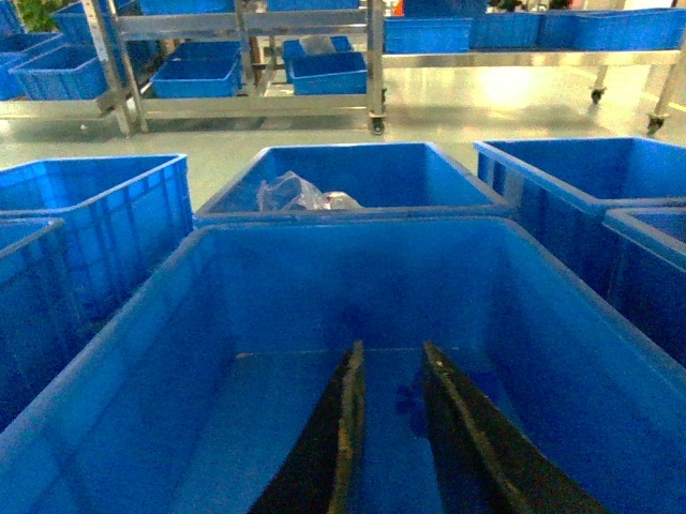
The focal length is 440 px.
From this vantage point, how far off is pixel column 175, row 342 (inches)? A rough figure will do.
13 in
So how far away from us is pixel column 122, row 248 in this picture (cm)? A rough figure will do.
63 cm
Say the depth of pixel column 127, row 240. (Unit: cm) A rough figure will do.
64 cm
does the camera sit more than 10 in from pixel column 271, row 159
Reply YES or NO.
YES
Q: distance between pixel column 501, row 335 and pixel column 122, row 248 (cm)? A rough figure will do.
53 cm
